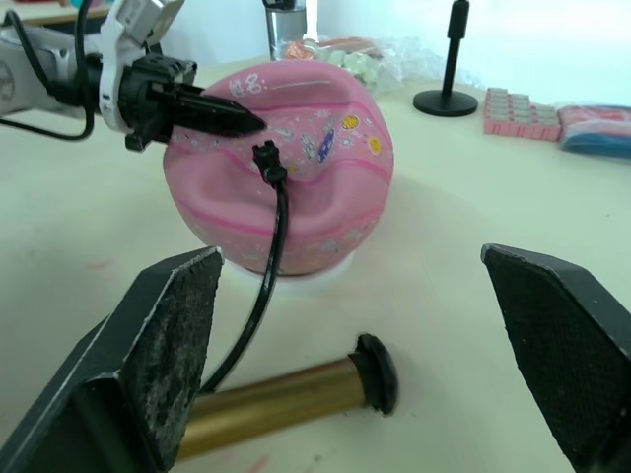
Query: Depth reading at pixel column 98, row 339?
Result: 0.060 metres or so.
Query: Depth reading at pixel column 228, row 82?
Result: 0.290 metres or so.
Query: Depth reading at pixel column 279, row 96?
Result: 0.284 metres or so.
Query: Depth reading at pixel column 306, row 265?
Result: 0.267 metres or so.
Query: Depth reading at pixel column 170, row 77?
Result: 0.282 metres or so.
Query: Depth reading at pixel column 424, row 435?
Result: 0.211 metres or so.
Query: How far does pixel column 228, row 82 sit from pixel column 424, row 435?
Result: Close to 0.269 metres.
